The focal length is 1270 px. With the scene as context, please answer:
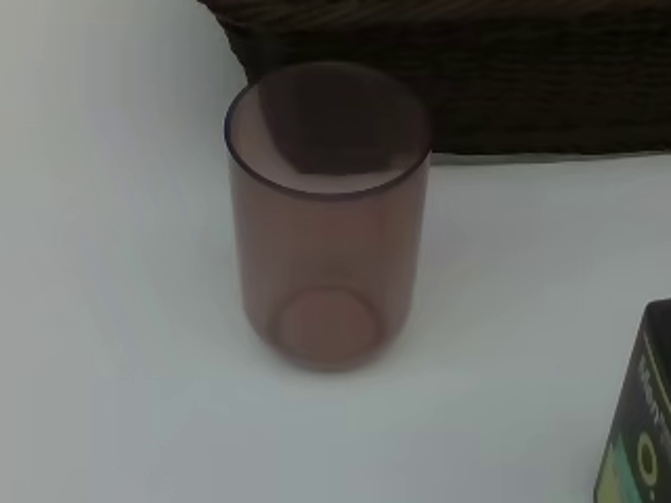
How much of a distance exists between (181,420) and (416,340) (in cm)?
9.5

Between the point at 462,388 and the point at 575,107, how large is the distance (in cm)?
13.5

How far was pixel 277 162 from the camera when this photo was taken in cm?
42.8

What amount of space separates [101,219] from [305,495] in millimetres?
157

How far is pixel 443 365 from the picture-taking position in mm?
474

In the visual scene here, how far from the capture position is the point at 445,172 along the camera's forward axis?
548 millimetres

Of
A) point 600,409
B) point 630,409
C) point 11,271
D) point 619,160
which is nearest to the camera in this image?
point 630,409

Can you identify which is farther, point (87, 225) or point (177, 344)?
point (87, 225)

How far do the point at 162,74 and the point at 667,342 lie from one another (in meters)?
0.308

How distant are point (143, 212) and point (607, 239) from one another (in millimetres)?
190

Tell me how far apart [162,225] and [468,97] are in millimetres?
134

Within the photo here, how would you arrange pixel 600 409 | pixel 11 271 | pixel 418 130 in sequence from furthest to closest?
pixel 11 271, pixel 600 409, pixel 418 130

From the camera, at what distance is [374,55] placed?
1.592 ft

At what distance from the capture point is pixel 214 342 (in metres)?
0.479

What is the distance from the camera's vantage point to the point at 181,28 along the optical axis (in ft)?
2.003

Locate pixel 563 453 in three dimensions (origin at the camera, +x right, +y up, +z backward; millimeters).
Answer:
(81, -72, -447)

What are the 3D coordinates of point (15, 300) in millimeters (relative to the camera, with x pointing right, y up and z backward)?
(-123, -19, -491)

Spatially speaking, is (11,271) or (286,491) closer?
(286,491)

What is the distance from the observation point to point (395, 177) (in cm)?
40.8

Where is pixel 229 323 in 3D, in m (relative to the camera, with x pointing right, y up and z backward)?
(-0.041, -0.028, -0.486)

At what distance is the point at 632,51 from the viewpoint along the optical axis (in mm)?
499

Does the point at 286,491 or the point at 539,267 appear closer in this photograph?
the point at 286,491

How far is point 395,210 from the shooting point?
1.369 feet
